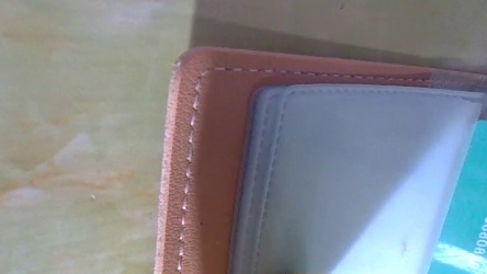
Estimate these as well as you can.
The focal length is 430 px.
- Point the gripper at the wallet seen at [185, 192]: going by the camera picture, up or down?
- Up
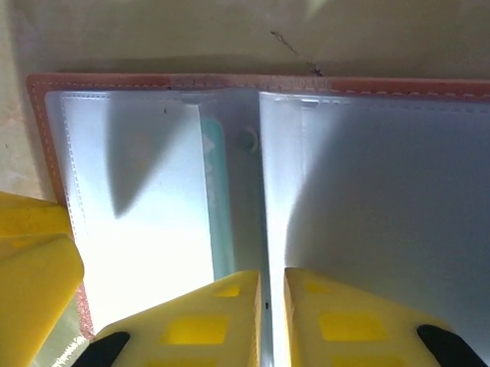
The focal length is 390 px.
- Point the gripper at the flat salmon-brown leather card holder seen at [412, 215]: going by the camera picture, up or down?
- Up
